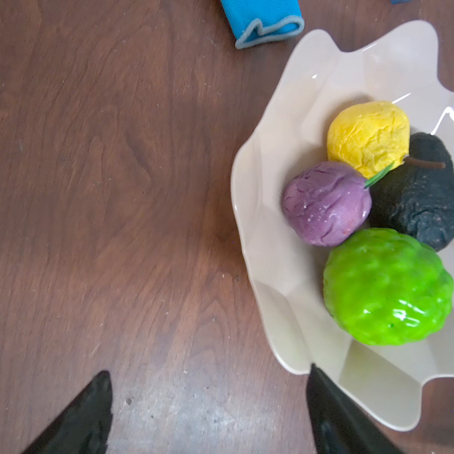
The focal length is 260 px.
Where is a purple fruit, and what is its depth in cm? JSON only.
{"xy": [327, 197], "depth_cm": 17.3}
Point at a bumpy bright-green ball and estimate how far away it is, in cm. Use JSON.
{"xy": [387, 279], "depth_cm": 16.0}
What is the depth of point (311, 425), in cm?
8.9
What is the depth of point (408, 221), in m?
0.196
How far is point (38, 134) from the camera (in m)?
0.182
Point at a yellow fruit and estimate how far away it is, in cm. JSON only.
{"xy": [369, 129], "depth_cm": 18.4}
